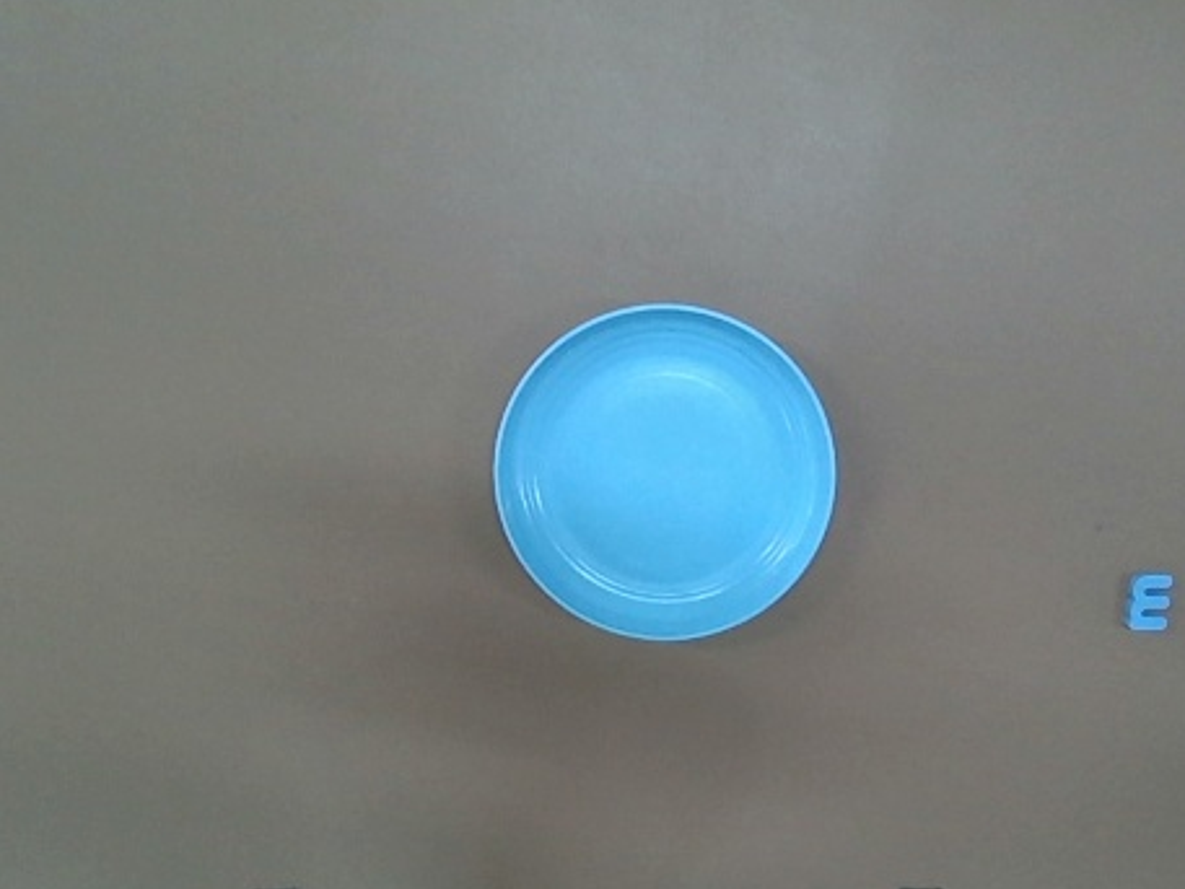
Width-wise, the blue plate at pixel 667,462 comes in at 20 centimeters.
